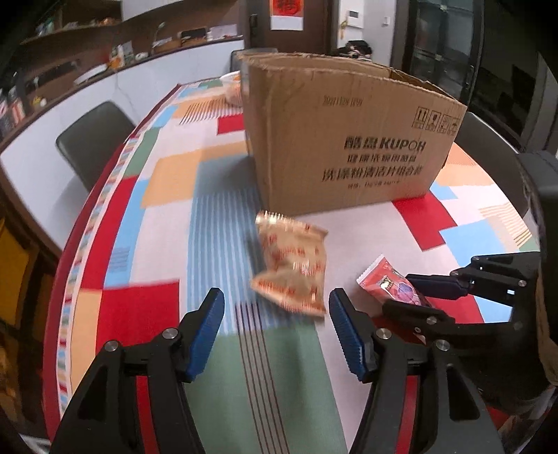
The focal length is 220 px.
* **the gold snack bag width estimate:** 0.048 m
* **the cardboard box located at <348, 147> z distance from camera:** 0.163 m
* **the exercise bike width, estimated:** No exercise bike visible
